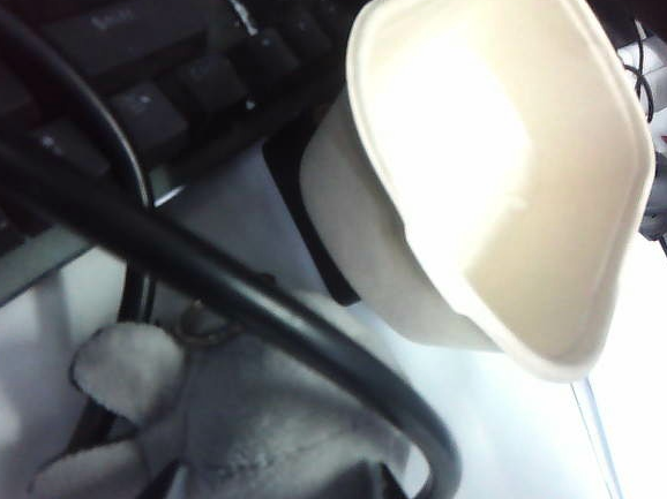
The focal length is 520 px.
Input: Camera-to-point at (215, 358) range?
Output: 9.6 cm
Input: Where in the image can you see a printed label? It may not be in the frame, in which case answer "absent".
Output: absent
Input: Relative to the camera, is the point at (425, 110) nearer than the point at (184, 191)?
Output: no
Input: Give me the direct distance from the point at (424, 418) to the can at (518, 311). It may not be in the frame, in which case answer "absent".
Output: absent
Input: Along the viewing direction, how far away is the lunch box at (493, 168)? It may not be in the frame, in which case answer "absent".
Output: 23.7 cm
